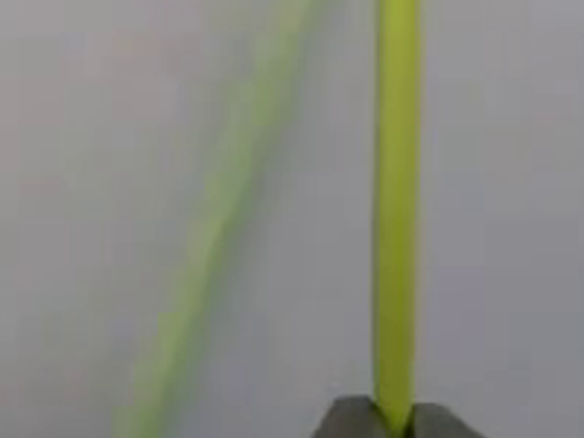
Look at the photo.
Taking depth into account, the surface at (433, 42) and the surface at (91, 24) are 8 cm apart.
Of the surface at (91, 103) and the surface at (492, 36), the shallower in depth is the surface at (91, 103).
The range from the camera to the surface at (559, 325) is 22 cm.
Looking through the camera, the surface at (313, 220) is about 20 cm away.
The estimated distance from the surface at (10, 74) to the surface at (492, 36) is 11 cm.
